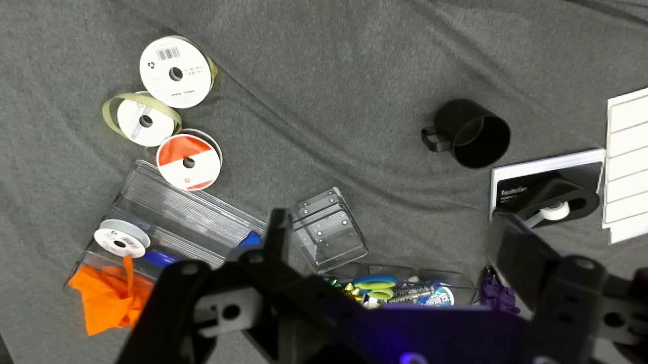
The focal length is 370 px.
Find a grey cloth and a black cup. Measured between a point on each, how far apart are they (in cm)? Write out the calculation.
Grey cloth: pixel (342, 70), depth: about 57.2 cm
Black cup: pixel (471, 132), depth: about 60.5 cm
Gap in the image plane: about 23.0 cm
Depth gap = 60.5 - 57.2 = 3.3 cm
Total distance = sqrt(gap in the image plane^2 + depth gap^2) = sqrt(23.0^2 + 3.3^2) = 23.2 cm
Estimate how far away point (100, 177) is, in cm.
63.5
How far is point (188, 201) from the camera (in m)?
0.665
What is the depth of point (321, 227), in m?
0.696
